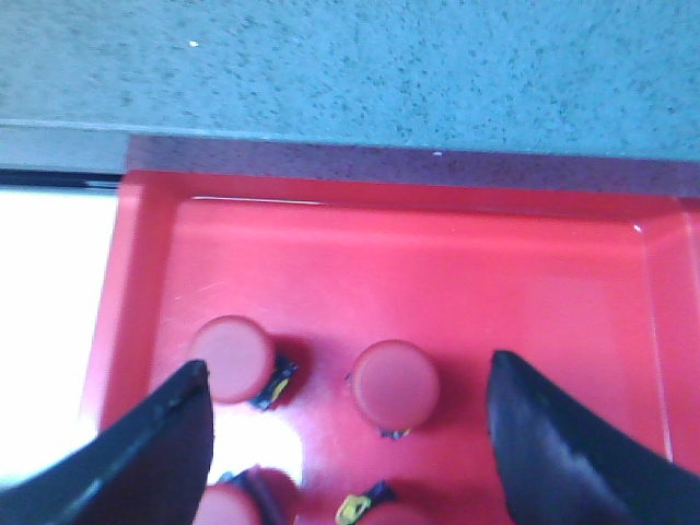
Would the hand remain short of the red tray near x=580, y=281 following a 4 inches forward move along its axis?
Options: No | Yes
Yes
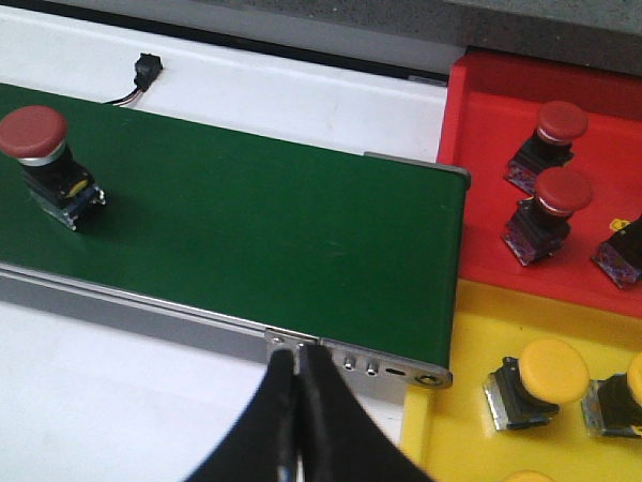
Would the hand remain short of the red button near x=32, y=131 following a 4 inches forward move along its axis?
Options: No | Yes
Yes
